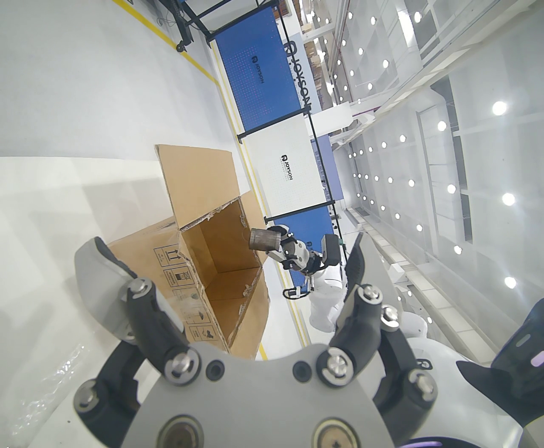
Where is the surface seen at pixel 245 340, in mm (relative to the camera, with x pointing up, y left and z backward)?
(-229, 29, -408)

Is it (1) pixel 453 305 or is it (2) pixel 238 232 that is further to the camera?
(1) pixel 453 305

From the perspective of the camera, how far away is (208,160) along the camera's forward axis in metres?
0.392

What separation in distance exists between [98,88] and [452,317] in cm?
680.8

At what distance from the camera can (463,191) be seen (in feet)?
12.958

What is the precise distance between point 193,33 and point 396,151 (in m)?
5.667

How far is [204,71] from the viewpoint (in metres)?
2.583

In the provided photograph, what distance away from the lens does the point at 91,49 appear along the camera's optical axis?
1058mm

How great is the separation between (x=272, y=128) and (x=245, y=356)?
3216 mm

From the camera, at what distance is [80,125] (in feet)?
3.056

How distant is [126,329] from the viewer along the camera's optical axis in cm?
7.8

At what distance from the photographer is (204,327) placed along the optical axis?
0.338 m

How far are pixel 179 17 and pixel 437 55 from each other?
4513mm

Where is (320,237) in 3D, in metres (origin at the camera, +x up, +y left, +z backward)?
(-0.166, -0.987, -3.328)

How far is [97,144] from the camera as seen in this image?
39.54 inches

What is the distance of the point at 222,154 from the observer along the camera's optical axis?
45.9 centimetres

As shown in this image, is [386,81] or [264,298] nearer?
[264,298]

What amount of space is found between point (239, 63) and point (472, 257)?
5861mm

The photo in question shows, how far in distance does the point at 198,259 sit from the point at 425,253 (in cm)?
679.4

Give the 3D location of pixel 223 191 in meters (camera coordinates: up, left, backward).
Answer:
(0.082, 0.082, -0.455)

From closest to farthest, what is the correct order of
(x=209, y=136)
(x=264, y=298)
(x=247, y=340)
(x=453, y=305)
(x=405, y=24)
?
(x=247, y=340)
(x=264, y=298)
(x=209, y=136)
(x=405, y=24)
(x=453, y=305)

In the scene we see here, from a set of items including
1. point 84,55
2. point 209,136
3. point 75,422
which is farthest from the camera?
point 209,136

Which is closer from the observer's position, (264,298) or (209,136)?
(264,298)
